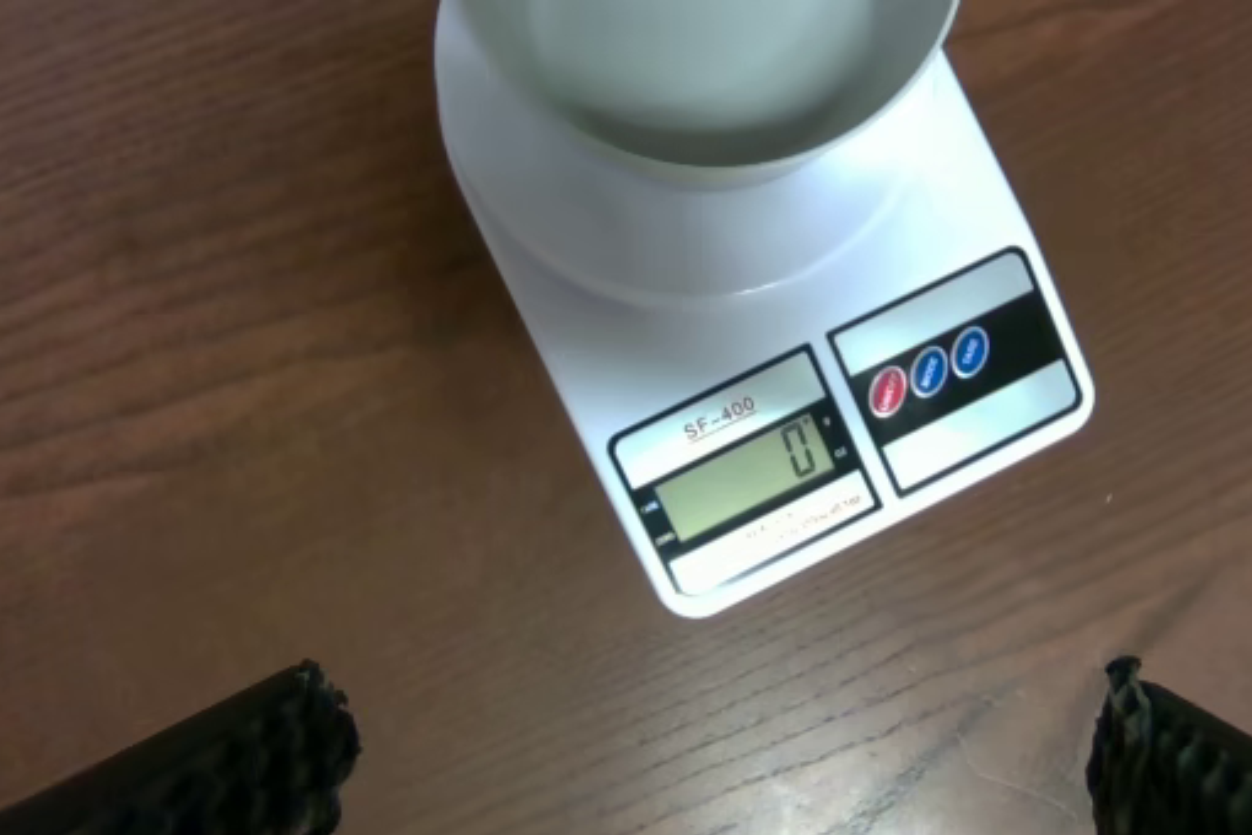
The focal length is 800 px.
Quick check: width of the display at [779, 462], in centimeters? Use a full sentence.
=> The display at [779, 462] is roughly 1.8 centimeters across.
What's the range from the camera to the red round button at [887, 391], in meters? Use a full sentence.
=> The distance between the lens and the red round button at [887, 391] is 0.244 meters.
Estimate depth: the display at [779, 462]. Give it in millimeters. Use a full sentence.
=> The camera is separated from the display at [779, 462] by 241 millimeters.
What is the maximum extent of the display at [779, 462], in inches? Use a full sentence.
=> The true length of the display at [779, 462], not its pixel size, is 2.0 inches.
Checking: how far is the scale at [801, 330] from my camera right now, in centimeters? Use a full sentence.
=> The scale at [801, 330] lies at roughly 23.9 centimeters from the camera.
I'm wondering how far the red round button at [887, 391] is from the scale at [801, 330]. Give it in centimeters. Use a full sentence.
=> The Euclidean distance from the scale at [801, 330] to the red round button at [887, 391] measures 3.2 centimeters.
